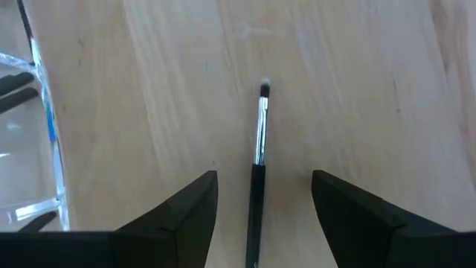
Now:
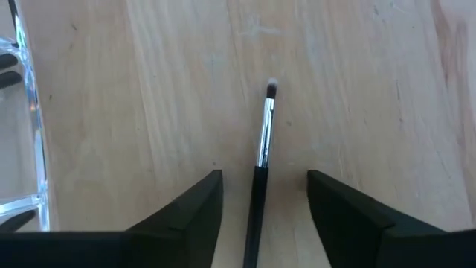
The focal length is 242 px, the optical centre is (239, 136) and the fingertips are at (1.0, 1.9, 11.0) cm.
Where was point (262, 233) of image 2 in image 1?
[263, 231]
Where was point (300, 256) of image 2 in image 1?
[300, 252]
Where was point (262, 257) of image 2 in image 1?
[266, 253]
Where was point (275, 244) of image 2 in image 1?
[277, 242]
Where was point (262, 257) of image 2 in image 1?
[267, 253]
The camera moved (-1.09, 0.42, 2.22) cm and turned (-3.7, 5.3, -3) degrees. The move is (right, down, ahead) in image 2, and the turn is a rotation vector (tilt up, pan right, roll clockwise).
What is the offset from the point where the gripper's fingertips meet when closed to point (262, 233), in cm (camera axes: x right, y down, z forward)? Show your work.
Same point in image 1: (263, 231)
Lens distortion: small
Without the rotation = (263, 231) rotated by (3.7, -5.3, 3) degrees = (236, 214)
Parallax in x = 236 - 262 = -26 px
Pixels from centre = 236 - 239 = -3 px
Depth = (focal length * move right - pixels from centre * move ahead) / parallax = (242 * (-1.09) - (-3) * 2.22) / (-26) = (-263.78 - (-6.66)) / (-26) = -257.12 / (-26) = 9.9 cm
Right of the camera = (x - centre x) * depth / focal length = (262 - 239) * 9.9 / 242 = 0.9 cm
Down from the camera = (y - centre y) * depth / focal length = (233 - 136) * 9.9 / 242 = 4.0 cm
Offset = (right, down, depth) - fingertips = (0.9, 4.0, 9.9) - (1.0, 1.9, 11.0) = (-0.1, 2.1, -1.1) cm
Between the fingers? maybe
